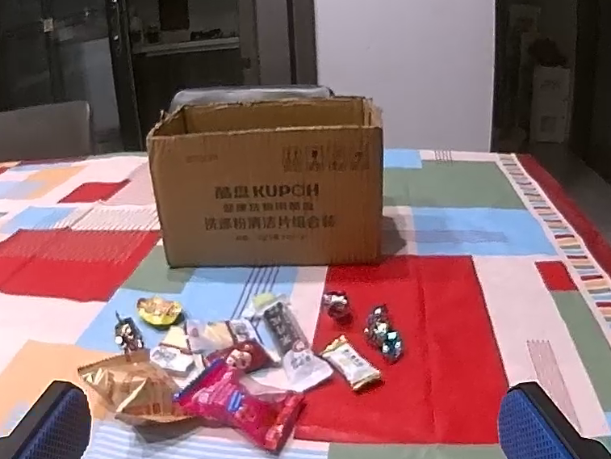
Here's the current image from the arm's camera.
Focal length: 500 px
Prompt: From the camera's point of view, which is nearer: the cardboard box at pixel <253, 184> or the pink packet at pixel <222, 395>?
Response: The pink packet.

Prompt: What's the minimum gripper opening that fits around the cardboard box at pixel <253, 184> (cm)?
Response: 22.8 centimeters.

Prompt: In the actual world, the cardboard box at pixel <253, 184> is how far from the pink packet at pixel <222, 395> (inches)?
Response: 8.9 inches.

